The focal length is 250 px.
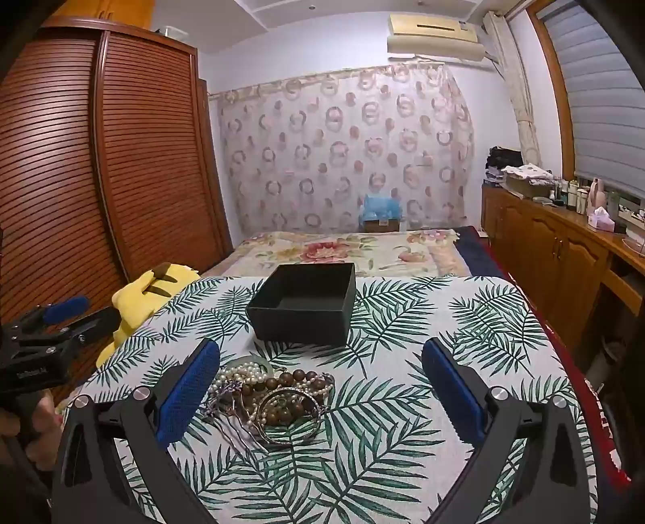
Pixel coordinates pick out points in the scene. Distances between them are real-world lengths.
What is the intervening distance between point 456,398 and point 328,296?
13.20 inches

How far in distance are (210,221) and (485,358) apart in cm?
148.3

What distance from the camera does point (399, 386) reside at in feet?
0.769

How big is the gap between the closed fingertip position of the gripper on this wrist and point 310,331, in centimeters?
17.8

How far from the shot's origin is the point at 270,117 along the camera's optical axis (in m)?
1.911

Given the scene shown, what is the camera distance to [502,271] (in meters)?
0.892

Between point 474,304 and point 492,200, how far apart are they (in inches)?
75.42

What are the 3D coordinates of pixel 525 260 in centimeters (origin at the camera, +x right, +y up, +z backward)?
(135.9, 7.5, -123.4)

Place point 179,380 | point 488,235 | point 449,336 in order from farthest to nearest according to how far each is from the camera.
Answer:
point 488,235, point 449,336, point 179,380

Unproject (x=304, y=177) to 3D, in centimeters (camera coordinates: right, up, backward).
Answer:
(-15.2, 85.0, -211.7)

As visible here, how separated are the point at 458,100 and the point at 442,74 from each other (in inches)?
10.92

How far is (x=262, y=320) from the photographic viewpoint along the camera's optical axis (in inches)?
12.29

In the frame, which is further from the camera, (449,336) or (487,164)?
(487,164)

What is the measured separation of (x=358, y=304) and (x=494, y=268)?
2.965 feet

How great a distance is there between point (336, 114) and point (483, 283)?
2.011 metres

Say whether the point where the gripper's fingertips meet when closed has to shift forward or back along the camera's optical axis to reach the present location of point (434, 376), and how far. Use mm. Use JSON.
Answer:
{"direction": "back", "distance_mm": 37}

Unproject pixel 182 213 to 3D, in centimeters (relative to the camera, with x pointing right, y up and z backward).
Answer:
(-72.0, 30.3, -112.9)

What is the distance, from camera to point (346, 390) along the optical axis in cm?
24.3

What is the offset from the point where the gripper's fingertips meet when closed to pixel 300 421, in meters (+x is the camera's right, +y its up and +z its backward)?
(-0.021, -0.112, -0.084)

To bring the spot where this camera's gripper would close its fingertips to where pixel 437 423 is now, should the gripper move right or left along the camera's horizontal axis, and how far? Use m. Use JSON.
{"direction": "right", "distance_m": 0.108}

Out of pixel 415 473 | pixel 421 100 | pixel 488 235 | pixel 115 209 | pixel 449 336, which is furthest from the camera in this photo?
pixel 488 235

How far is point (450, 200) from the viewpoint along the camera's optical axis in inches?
75.48

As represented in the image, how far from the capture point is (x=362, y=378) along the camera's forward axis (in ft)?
0.833

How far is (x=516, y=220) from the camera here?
4.356 ft

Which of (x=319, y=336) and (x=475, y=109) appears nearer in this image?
(x=319, y=336)

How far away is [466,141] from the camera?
5.452 feet

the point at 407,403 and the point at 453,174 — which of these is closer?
the point at 407,403
